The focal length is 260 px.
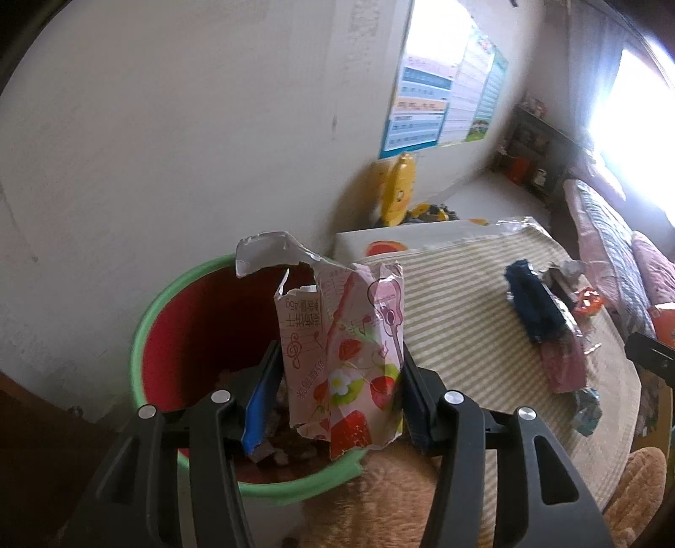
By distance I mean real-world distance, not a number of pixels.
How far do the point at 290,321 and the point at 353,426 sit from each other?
0.048 meters

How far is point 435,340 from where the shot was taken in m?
0.261

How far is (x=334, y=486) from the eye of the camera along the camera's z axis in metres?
0.157

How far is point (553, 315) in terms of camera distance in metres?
0.249

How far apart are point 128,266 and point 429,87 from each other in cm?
87.8

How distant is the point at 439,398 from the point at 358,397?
27 mm

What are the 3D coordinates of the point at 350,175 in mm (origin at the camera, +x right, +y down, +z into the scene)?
(31, -276, 620)

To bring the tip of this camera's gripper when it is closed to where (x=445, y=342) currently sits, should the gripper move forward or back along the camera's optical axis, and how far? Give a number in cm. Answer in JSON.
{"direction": "forward", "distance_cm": 13.1}

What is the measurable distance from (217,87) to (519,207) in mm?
2058

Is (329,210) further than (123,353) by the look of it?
Yes

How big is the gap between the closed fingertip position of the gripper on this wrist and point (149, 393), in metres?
0.178

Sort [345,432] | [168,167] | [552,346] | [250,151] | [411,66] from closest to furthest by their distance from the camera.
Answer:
[345,432] < [552,346] < [168,167] < [250,151] < [411,66]

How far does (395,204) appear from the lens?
70.7 cm

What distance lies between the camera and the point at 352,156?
0.576m

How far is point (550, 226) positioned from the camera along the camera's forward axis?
1434 mm

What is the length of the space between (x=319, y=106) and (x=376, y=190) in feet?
1.295

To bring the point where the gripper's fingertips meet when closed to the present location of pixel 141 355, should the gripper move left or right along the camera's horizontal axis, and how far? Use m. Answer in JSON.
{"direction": "left", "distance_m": 0.174}

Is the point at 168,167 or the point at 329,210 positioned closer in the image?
the point at 168,167

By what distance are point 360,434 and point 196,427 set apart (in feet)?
0.180

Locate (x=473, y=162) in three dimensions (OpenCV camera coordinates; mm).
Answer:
(895, -800, 1401)

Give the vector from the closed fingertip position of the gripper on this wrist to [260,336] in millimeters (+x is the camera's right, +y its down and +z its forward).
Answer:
(-108, 39, 216)

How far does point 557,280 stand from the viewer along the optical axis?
0.974ft

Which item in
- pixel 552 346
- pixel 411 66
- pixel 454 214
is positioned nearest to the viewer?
pixel 552 346

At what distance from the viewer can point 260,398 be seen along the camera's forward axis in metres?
0.080

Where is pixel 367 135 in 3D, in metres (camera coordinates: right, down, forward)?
(0.072, -0.365, 0.560)

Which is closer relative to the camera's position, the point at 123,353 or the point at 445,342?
the point at 445,342

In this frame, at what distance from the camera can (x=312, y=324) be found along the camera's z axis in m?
0.103
